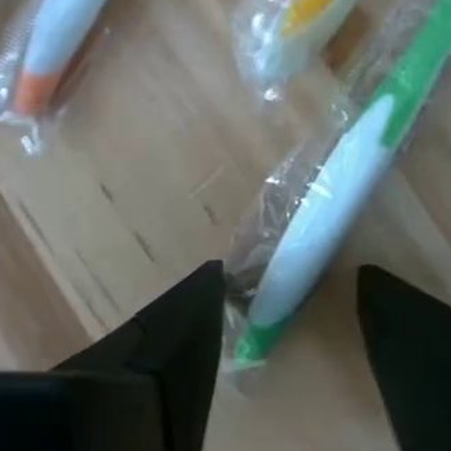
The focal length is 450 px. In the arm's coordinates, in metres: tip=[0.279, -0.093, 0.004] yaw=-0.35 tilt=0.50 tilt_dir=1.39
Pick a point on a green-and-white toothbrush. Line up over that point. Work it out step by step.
Green-and-white toothbrush: at (348, 195)
Where the gripper would land: (295, 291)
Error right in the picture ≈ 0.012 m
Error up in the picture ≈ 0.022 m
Picture right, in the arm's axes = (cos(yaw), sin(yaw)) = (cos(-0.35), sin(-0.35)) = (0.939, -0.343)
Picture up, in the arm's axes = (-sin(yaw), cos(yaw)) = (0.343, 0.939)
Move = error right · picture right + error up · picture up = 0.012 · (0.939, -0.343) + 0.022 · (0.343, 0.939) = (0.019, 0.017) m
New position = tip + move = (0.279, -0.093) + (0.019, 0.017) = (0.298, -0.076) m
Distance to move = √(0.019² + 0.017²) = 0.025 m
Already lined up (within 0.02 m)? 0.025 ≥ 0.02, so no
